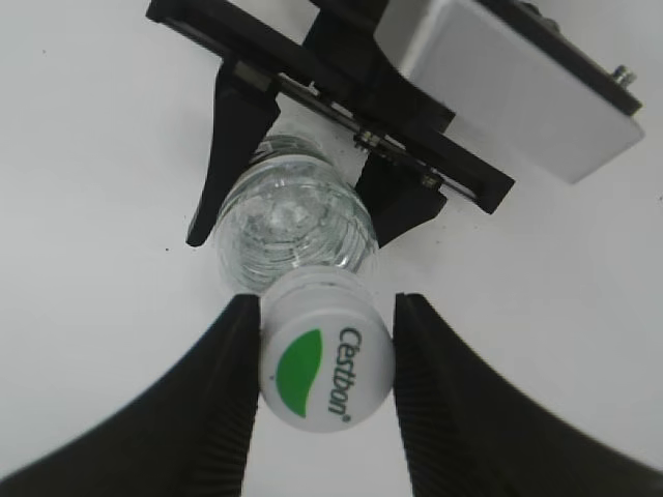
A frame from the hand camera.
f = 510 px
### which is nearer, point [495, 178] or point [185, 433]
point [185, 433]

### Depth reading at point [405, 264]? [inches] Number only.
13.2

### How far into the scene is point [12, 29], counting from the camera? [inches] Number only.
9.9

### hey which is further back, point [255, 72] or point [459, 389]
point [255, 72]

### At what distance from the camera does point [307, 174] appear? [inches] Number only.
7.6

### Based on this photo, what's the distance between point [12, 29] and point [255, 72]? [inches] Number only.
5.5

